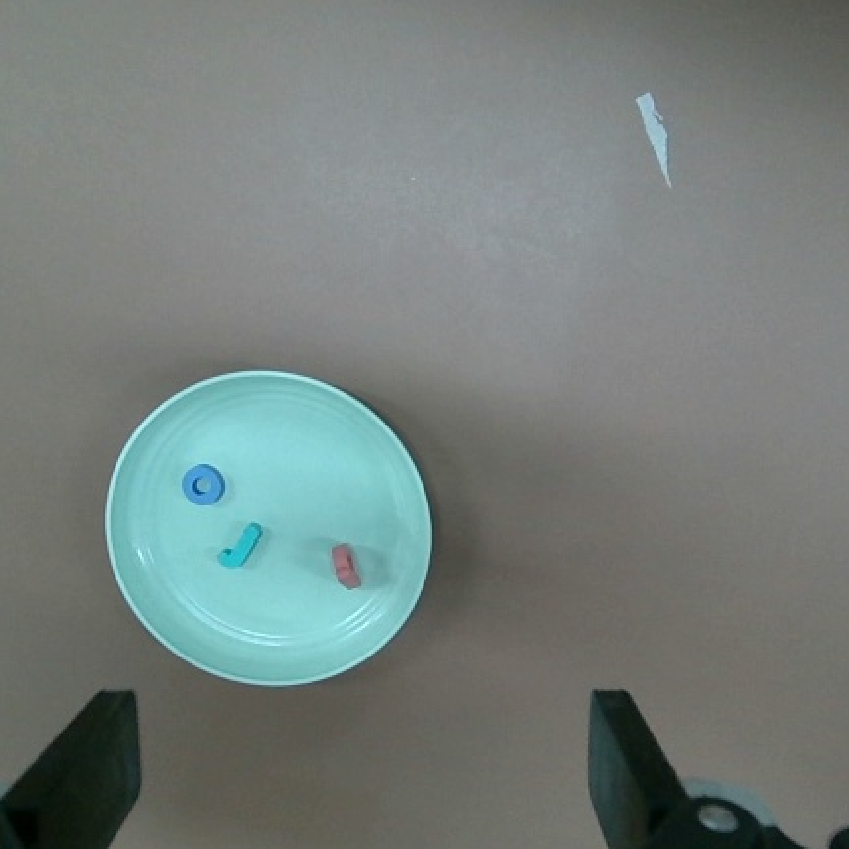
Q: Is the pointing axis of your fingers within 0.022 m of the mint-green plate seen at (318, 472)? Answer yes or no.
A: no
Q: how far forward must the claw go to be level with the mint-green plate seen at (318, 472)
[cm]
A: 31.4 cm
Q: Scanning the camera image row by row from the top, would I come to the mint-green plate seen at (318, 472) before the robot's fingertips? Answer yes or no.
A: yes
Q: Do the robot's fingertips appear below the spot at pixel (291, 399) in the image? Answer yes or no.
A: yes
